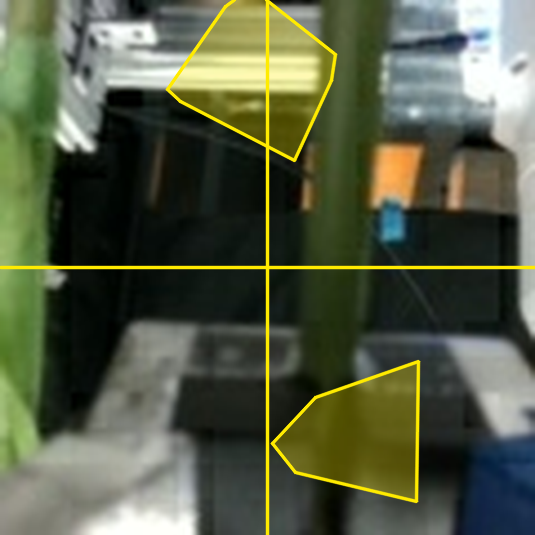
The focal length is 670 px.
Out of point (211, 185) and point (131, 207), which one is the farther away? point (211, 185)
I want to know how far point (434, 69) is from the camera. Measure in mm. around 530 mm
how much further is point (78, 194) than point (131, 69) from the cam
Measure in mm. around 453 mm
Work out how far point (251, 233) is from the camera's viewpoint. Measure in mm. around 1159 mm
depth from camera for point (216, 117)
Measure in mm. around 1965 mm
